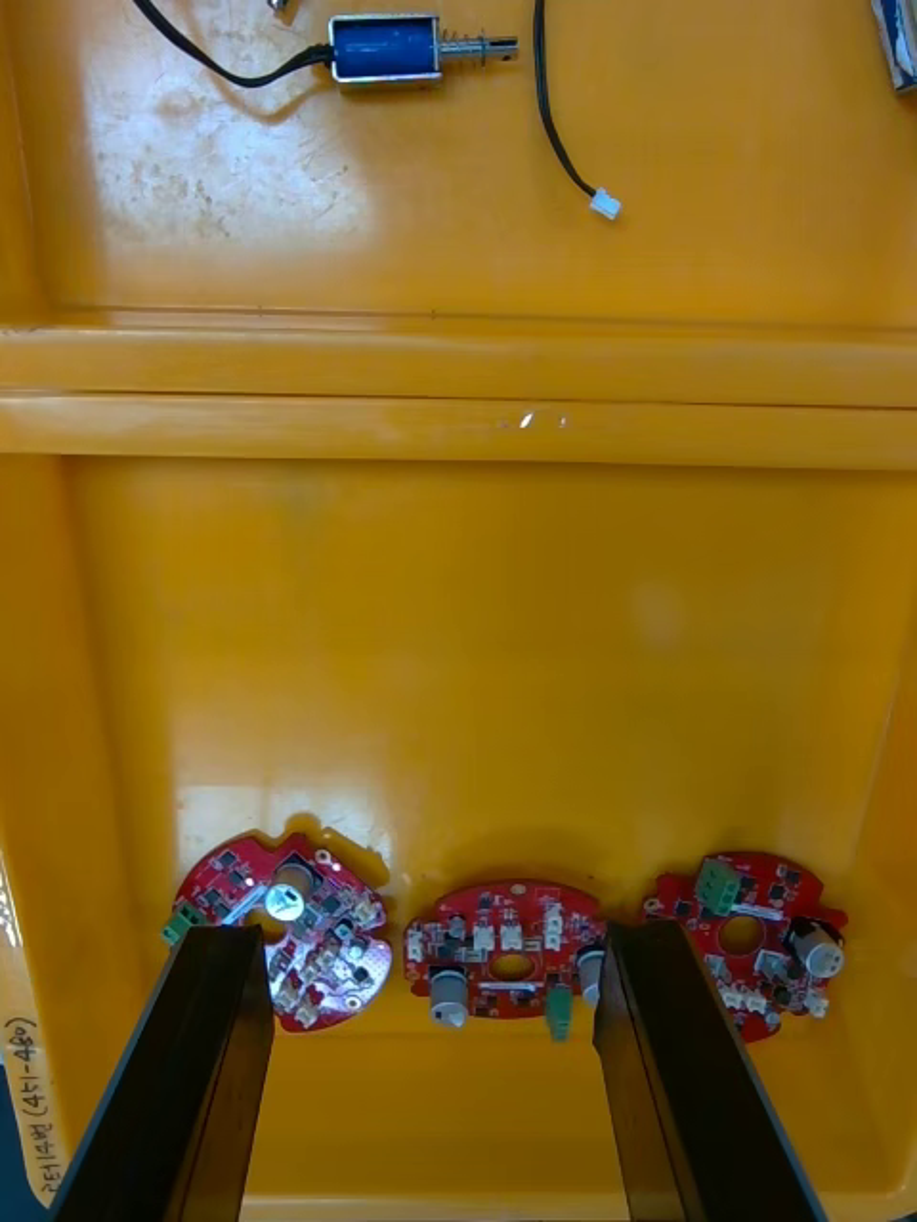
**Question:** Which side of the green block at pixel (558, 1007) is the green connector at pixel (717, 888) not on, right or left? Return JSON.
**Answer:** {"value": "left"}

**Question:** Horizontally in the camera view, the space between the green connector and the green block at pixel (558, 1007) lies on which side of the green connector, right or left? Return JSON.
**Answer:** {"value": "left"}

